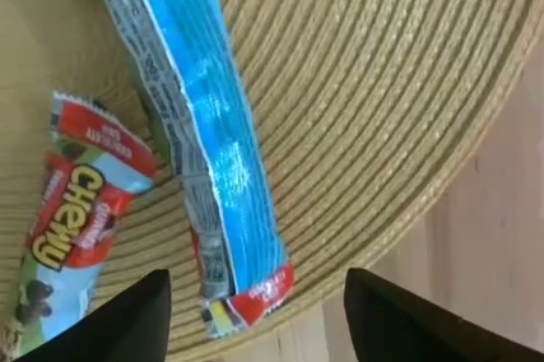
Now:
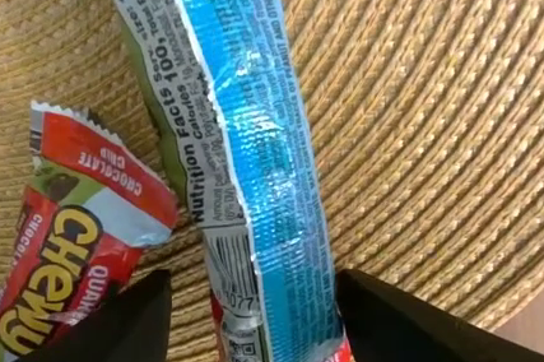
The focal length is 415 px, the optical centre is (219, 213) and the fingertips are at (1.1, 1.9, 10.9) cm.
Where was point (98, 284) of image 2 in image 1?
[103, 216]
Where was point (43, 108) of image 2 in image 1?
[61, 98]
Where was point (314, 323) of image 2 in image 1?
[260, 241]
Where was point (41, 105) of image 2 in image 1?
[60, 95]
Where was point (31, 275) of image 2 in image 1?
[55, 211]
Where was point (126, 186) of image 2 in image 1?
[121, 151]
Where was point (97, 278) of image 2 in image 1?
[102, 212]
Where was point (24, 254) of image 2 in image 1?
[50, 197]
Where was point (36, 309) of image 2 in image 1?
[59, 234]
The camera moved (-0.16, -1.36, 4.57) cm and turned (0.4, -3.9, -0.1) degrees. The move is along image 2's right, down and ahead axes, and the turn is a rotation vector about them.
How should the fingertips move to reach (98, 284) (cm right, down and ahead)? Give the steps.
Match in image 1: (103, 216)
Lens distortion: small
With the camera's turn undone = (103, 216) rotated by (-0.4, 3.9, 0.1) degrees = (133, 219)
Shift in y = 219 - 284 = -65 px
Pixels from centre = 219 - 213 = 6 px
Depth = (focal length * move down - pixels from centre * move ahead) / shift = (415 * (-1.36) - 6 * 4.57) / (-65) = (-564.4 - 27.42) / (-65) = -591.82 / (-65) = 9.1 cm
Right of the camera = (x - centre x) * depth / focal length = (98 - 219) * 9.1 / 415 = -2.7 cm
Down from the camera = (y - centre y) * depth / focal length = (284 - 213) * 9.1 / 415 = 1.6 cm
From the fingertips = (right, down, depth) - fingertips = (-2.7, 1.6, 9.1) - (1.1, 1.9, 10.9) = (-3.8, -0.3, -1.8) cm
Between the fingers? maybe
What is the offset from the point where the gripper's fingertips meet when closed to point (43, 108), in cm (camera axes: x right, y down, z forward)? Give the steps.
Match in image 1: (61, 98)
Lens distortion: small
With the camera's turn undone = (61, 98) rotated by (-0.4, 3.9, 0.1) degrees = (93, 103)
Shift in x = 93 - 43 = 50 px
Pixels from centre = 93 - 219 = -126 px
Depth = (focal length * move right - pixels from centre * move ahead) / shift = (415 * (-0.16) - (-126) * 4.57) / 50 = (-66.4 - (-575.82)) / 50 = 509.42 / 50 = 10.2 cm
Right of the camera = (x - centre x) * depth / focal length = (43 - 219) * 10.2 / 415 = -4.3 cm
Down from the camera = (y - centre y) * depth / focal length = (108 - 213) * 10.2 / 415 = -2.6 cm
From the fingertips = (right, down, depth) - fingertips = (-4.3, -2.6, 10.2) - (1.1, 1.9, 10.9) = (-5.4, -4.5, -0.7) cm
Between the fingers? no
